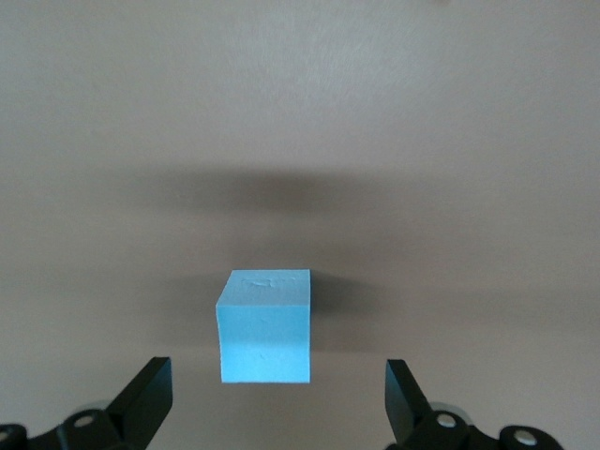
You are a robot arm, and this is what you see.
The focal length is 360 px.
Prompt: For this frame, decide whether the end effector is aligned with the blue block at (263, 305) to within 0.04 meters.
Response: Yes.

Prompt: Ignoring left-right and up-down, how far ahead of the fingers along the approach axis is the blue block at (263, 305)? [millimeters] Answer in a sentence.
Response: Along the tool axis, the blue block at (263, 305) sits beyond the tool tip by 45 millimeters.

